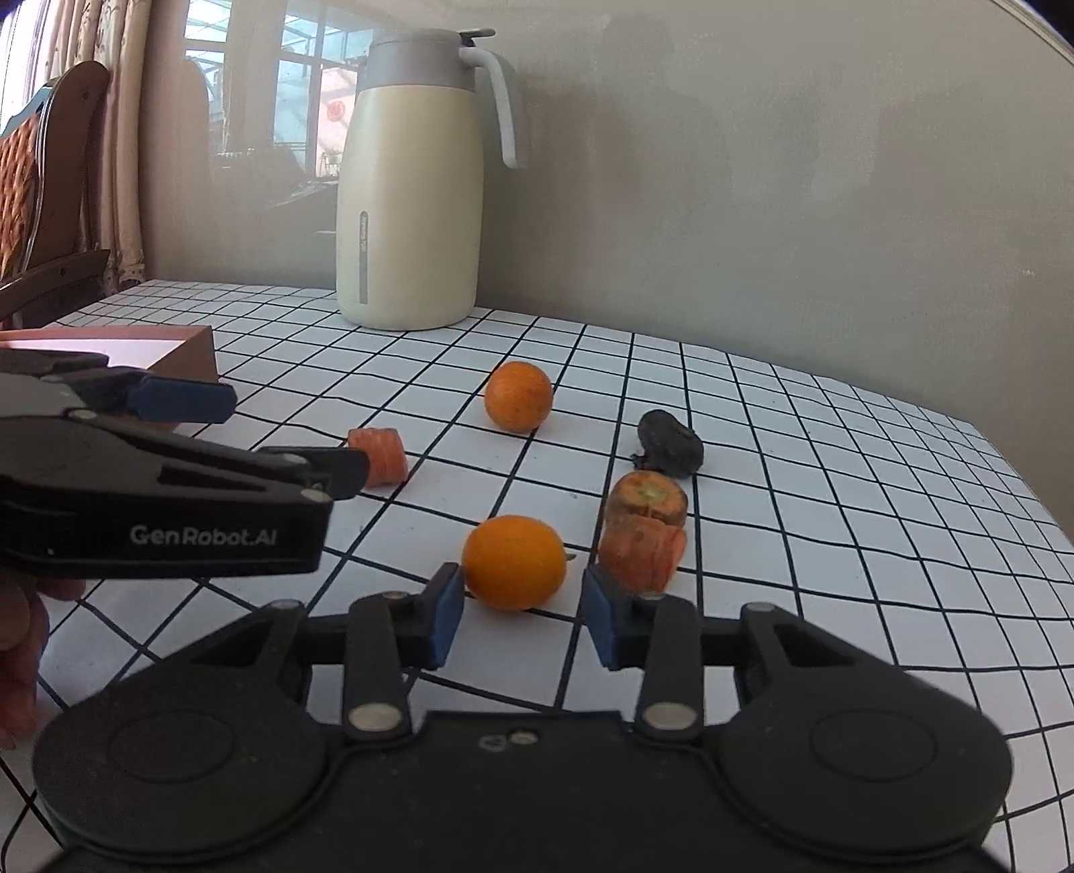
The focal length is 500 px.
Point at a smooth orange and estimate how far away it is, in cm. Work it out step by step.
Pixel: (512, 556)
Opposite edges: (514, 516), (514, 610)
Span in pixels = 610 - 516 = 94 px
True span ≈ 3.3 cm
Distance from the camera = focal length · true span / span in pixels = 500 · 3.3 / 94 = 17.6 cm
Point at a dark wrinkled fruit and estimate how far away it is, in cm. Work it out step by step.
Pixel: (672, 450)
Opposite edges: (638, 436), (704, 452)
Span in pixels = √((704 - 638)² + (452 - 436)²) = 68 px
True span ≈ 3.6 cm
Distance from the camera = focal length · true span / span in pixels = 500 · 3.6 / 68 = 26.5 cm
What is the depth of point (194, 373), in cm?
26.9
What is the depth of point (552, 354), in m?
0.399
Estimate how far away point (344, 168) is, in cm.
36.3
